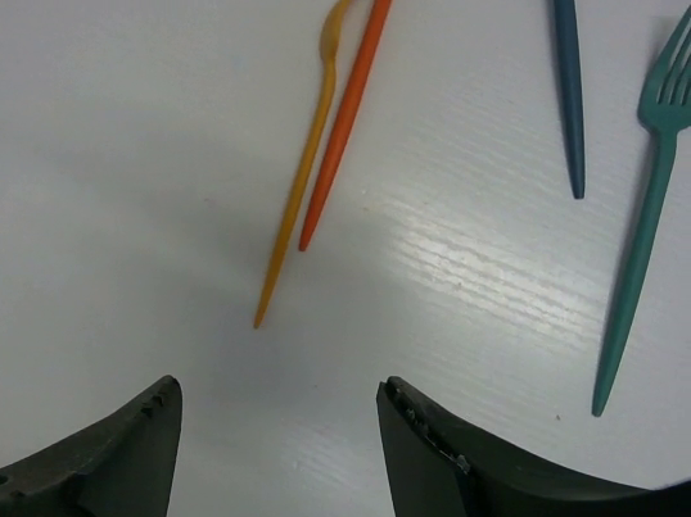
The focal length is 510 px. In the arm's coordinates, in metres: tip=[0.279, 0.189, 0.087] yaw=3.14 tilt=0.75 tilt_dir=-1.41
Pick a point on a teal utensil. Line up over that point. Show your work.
Teal utensil: pixel (667, 90)
Going straight down, the gripper lands at: (306, 332)
Gap right in the picture ≈ 0.157 m
Gap up in the picture ≈ 0.108 m
Picture right, in the arm's axes = (cos(yaw), sin(yaw)) = (cos(3.14), sin(3.14)) = (-1.000, 0.002)
Picture up, in the arm's axes = (-sin(yaw), cos(yaw)) = (-0.002, -1.000)
Move = gap right * picture right + gap up * picture up = 0.157 * (-1.000, 0.002) + 0.108 * (-0.002, -1.000) = (-0.157, -0.108) m
Target = tip + move = (0.279, 0.189) + (-0.157, -0.108) = (0.122, 0.081) m
Length of the move = sqrt((-0.157)^2 + (-0.108)^2) = 0.191 m
Lined up to begin with (within 0.02 m)? 0.191 >= 0.02, so no
